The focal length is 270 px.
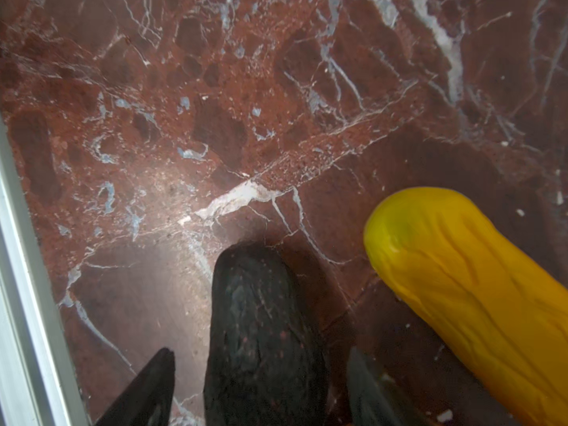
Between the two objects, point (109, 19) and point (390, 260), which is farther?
point (109, 19)

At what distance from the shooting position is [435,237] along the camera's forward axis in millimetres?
95

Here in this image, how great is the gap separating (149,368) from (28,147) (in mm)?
142

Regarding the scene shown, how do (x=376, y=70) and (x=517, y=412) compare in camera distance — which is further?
(x=376, y=70)

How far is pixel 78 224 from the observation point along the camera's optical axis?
5.42 inches

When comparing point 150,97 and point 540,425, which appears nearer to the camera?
point 540,425

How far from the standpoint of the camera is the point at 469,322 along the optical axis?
4.12 inches

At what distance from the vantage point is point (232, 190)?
0.14 m

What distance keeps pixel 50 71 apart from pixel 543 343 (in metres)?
0.25

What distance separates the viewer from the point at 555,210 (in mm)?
136

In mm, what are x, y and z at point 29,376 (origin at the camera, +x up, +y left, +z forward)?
(-86, 144, 138)

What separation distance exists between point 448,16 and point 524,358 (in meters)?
0.14

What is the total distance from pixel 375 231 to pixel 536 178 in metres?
0.09

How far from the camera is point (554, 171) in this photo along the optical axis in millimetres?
136

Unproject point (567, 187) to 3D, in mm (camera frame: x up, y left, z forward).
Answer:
(11, -129, 136)

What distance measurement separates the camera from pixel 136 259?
138 mm

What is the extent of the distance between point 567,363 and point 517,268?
0.03 meters

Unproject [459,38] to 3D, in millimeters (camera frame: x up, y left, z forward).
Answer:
(77, -82, 134)

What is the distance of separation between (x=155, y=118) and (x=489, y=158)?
16.6cm

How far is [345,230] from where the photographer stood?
13.7 centimetres

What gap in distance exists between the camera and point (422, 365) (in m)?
0.14
